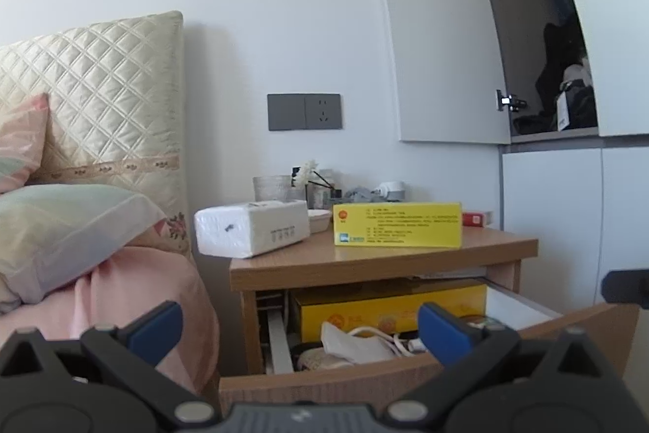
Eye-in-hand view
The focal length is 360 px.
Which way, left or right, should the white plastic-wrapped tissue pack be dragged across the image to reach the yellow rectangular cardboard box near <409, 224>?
Right
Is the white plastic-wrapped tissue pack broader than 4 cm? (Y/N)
Y
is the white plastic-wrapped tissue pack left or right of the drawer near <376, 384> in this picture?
Left
